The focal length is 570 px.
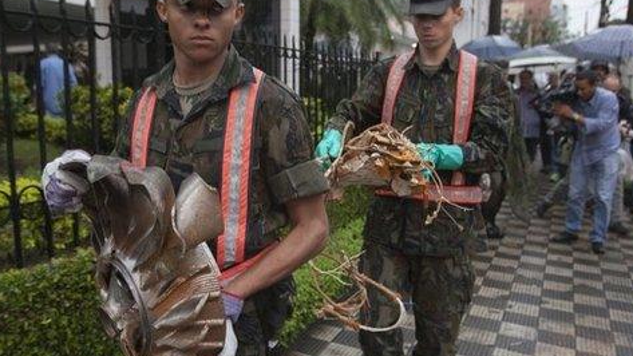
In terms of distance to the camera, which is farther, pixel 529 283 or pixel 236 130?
pixel 529 283

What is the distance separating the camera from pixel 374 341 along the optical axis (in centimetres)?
263

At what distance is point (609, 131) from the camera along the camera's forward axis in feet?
20.0

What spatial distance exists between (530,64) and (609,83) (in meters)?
7.46

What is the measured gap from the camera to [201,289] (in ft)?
4.14

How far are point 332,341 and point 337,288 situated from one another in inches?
22.5

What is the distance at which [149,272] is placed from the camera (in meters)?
1.24

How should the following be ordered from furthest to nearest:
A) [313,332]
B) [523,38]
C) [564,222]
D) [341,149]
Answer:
[523,38] > [564,222] > [313,332] > [341,149]

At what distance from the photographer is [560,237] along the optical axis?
6.67 meters

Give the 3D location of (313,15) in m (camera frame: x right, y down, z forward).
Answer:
(-0.07, -4.15, 14.40)

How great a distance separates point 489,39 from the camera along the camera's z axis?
10.4 m

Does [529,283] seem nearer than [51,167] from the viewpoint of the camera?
No

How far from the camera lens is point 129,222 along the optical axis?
1.27 metres

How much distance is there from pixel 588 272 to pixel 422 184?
4259mm

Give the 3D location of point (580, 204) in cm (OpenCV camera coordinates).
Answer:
(307, 30, 659)

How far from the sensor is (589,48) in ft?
28.3

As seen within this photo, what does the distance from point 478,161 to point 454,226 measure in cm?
33

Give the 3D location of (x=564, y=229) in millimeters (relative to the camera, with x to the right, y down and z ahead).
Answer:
(3065, 637, 7005)

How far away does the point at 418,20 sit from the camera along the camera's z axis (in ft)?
8.71

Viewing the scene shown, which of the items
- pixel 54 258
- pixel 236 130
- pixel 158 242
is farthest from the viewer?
pixel 54 258

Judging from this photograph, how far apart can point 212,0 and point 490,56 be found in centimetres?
934

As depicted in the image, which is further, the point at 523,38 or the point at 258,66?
the point at 523,38

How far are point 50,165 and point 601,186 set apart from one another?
6.09m
